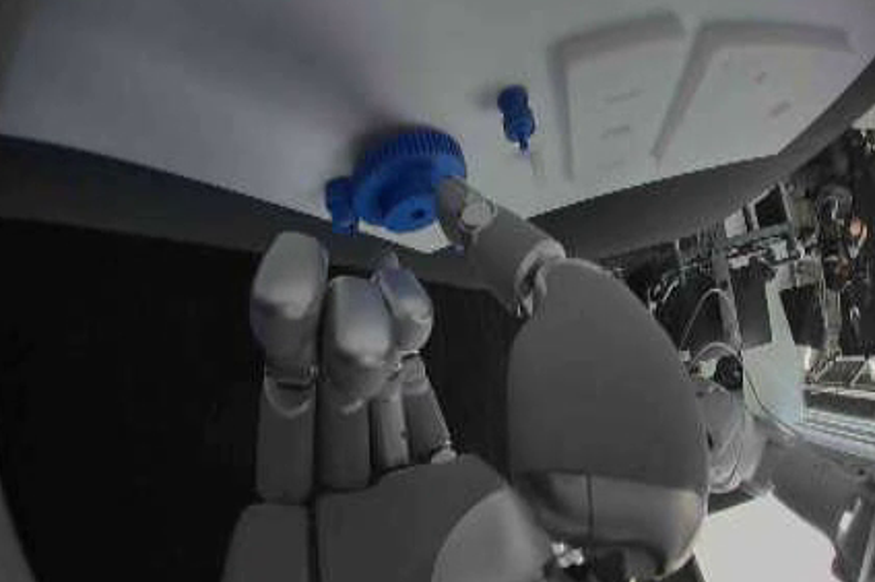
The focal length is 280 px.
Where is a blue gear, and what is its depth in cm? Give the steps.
Position in the image: (393, 186)
Endpoints: (373, 223), (439, 131)
Size in pixels = √((439 - 373)² + (223 - 131)²) = 113 px
True size ≈ 5.5 cm
Depth = focal length · true size / size in pixels = 280 · 5.5 / 113 = 13.6 cm
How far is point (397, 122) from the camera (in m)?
0.112
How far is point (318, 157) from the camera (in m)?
0.120
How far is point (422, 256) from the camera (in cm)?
34.0
